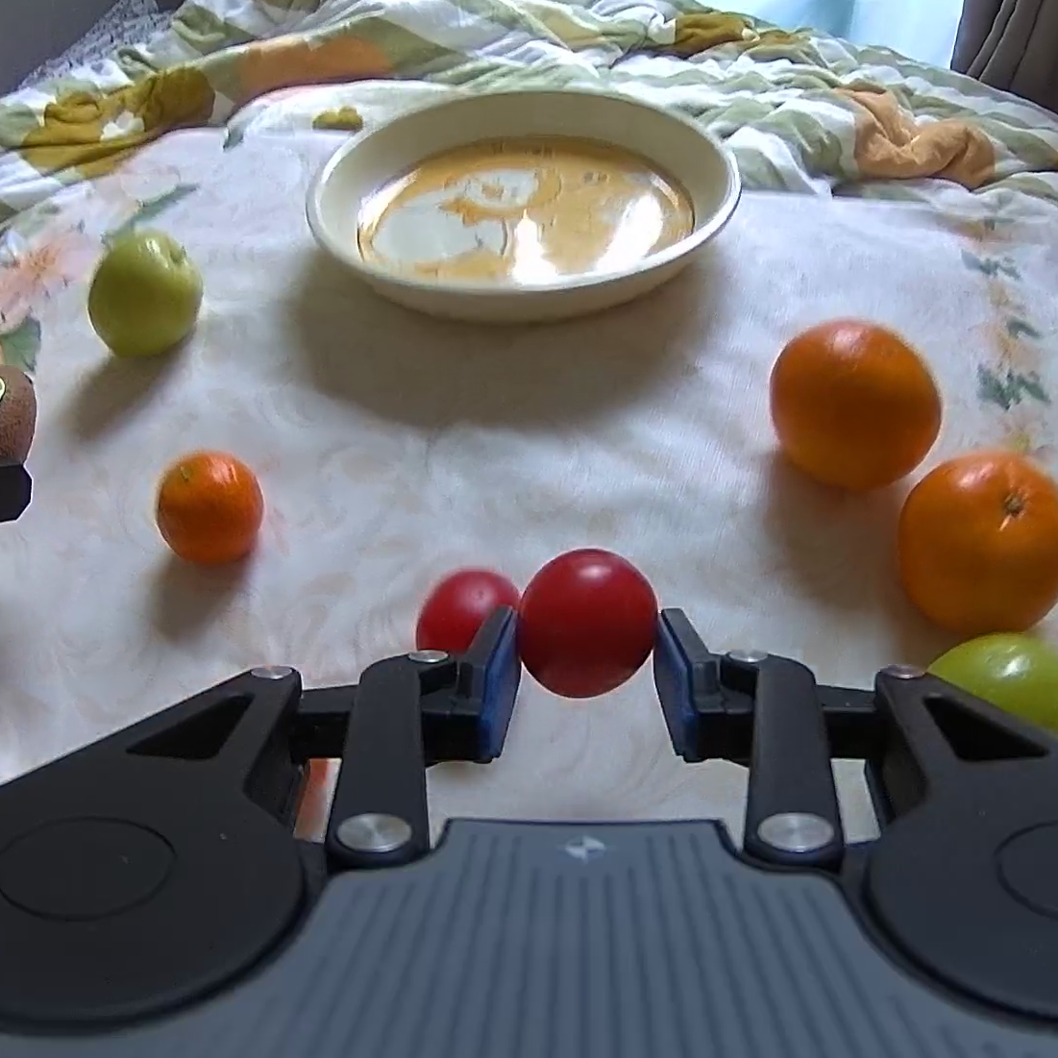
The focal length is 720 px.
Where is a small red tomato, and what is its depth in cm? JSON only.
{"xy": [585, 612], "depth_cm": 12.8}
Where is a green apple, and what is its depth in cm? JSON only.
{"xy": [148, 287], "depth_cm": 25.0}
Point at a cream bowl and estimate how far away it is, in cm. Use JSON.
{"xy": [681, 153], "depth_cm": 33.6}
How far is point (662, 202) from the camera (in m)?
0.329
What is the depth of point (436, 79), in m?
0.855
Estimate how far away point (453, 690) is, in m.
0.101
